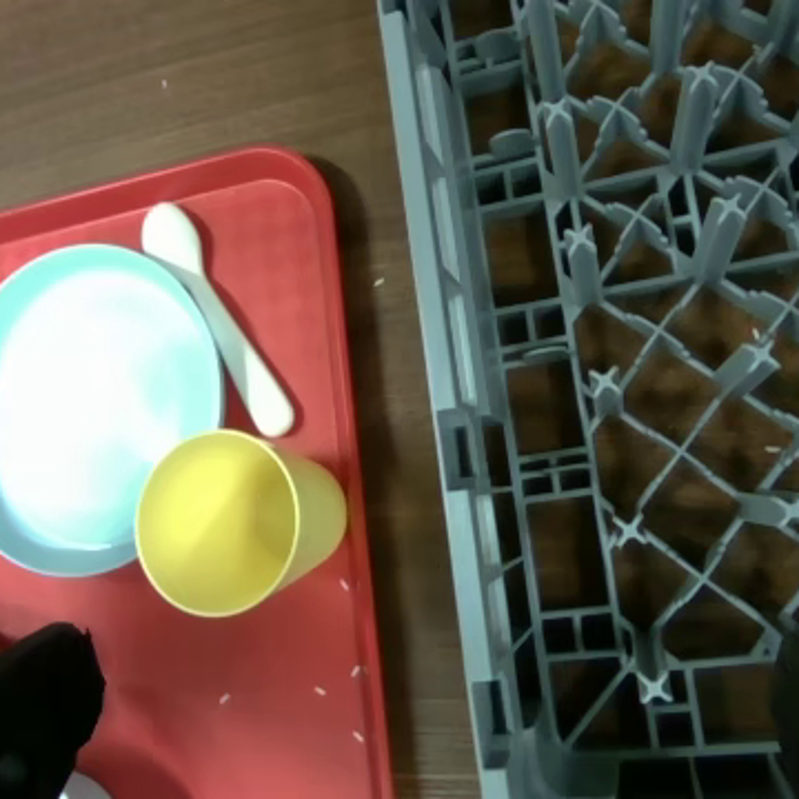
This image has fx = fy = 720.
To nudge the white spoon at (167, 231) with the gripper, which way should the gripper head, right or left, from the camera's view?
Left.
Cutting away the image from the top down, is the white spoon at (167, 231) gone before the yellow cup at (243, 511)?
Yes.
